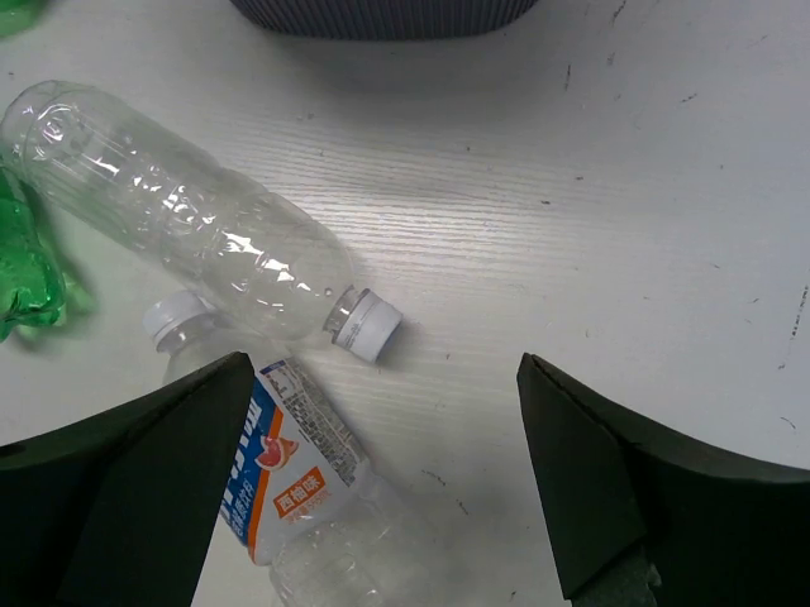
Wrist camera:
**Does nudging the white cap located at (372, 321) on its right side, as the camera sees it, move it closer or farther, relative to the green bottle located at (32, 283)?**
Closer.

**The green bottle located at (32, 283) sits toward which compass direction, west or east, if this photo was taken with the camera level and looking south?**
East.

